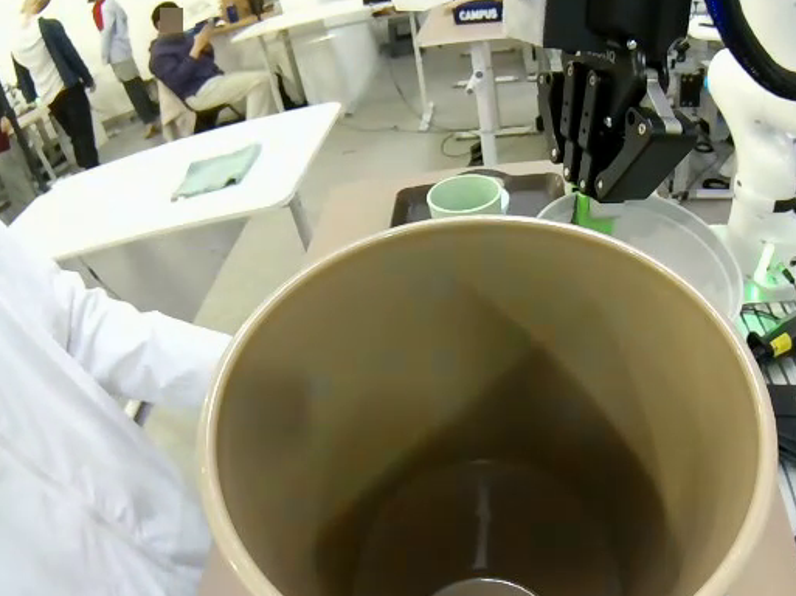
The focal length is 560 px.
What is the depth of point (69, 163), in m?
4.381
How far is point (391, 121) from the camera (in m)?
3.786
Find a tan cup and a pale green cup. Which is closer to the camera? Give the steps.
Tan cup: at (478, 399), depth ≈ 15.3 cm
Pale green cup: at (461, 194), depth ≈ 63.7 cm
Comparison: 15.3 < 63.7
Answer: tan cup
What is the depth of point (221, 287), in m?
2.598
